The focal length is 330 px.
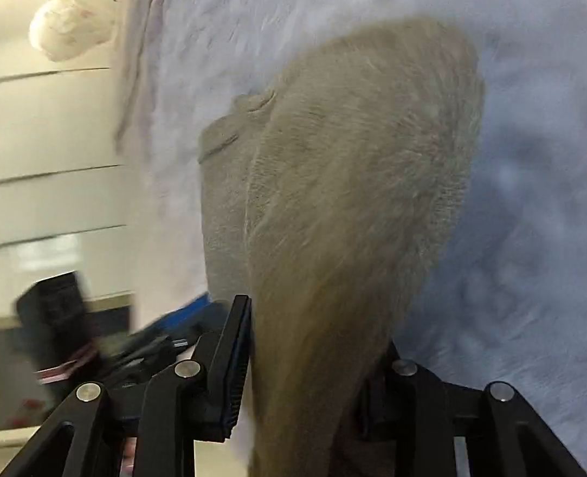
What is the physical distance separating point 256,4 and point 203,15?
0.14 meters

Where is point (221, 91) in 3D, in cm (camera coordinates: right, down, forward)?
(-7.2, -14.6, 30.8)

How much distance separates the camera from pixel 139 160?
2.220 ft

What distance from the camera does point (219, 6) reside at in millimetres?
293

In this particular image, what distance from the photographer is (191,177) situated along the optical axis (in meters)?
0.40

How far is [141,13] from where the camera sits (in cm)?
52.8

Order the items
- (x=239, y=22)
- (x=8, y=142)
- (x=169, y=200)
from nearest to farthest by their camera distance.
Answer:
(x=239, y=22) → (x=169, y=200) → (x=8, y=142)

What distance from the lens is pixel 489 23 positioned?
9.4 centimetres

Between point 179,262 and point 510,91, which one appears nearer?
point 510,91

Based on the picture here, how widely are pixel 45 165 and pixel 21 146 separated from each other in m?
0.23

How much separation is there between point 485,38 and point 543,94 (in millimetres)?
35

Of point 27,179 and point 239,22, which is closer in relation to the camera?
point 239,22

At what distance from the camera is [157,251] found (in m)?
0.62

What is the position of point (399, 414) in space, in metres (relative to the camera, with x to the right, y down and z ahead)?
(0.026, 0.044, 0.073)

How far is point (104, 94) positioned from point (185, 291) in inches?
77.34

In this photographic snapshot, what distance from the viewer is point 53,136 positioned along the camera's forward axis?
1.63m

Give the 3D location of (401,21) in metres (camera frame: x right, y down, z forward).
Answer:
(0.052, -0.103, 0.130)

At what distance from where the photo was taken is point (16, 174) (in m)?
1.50

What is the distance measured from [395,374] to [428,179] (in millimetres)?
54

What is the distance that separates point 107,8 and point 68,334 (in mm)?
2097

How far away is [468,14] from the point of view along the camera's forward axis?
0.10 metres

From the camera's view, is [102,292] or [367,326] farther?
[102,292]

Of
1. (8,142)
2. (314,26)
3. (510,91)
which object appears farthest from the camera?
(8,142)
